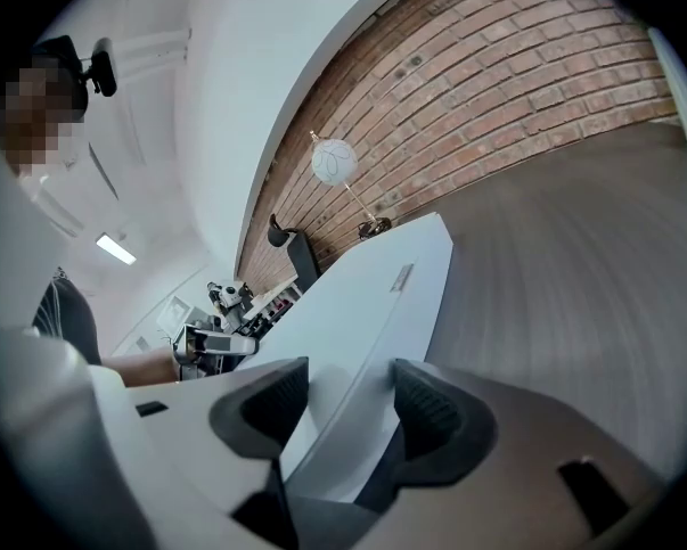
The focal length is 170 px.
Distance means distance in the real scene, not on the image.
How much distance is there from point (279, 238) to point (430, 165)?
39.30 inches

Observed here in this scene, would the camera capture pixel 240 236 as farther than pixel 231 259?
No

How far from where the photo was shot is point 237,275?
131.38 inches

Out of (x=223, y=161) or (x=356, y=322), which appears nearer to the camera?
(x=356, y=322)

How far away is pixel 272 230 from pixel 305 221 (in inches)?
9.05

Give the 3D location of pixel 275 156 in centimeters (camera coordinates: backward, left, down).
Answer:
(-90.1, 42.3, -72.7)

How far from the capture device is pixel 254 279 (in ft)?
9.185

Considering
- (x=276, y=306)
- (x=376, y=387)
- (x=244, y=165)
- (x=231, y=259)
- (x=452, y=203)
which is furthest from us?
(x=231, y=259)

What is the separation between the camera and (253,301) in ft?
4.654

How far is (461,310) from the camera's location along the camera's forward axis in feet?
0.492

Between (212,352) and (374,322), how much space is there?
0.825ft

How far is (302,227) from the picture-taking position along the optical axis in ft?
3.887

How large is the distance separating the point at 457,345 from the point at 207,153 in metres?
1.889

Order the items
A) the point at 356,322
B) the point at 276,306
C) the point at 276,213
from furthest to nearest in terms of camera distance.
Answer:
the point at 276,306, the point at 276,213, the point at 356,322

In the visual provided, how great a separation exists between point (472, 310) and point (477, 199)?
358mm

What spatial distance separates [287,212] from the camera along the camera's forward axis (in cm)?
117.5

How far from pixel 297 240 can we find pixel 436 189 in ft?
2.709

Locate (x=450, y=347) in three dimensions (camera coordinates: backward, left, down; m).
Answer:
(-0.128, -0.093, 0.064)

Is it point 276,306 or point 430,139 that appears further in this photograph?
point 276,306

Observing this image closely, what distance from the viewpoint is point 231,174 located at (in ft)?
3.414

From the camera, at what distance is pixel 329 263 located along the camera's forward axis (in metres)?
1.252

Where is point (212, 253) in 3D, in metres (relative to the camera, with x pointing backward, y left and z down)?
(-3.273, 2.886, -0.482)

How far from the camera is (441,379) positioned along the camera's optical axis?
0.200 feet
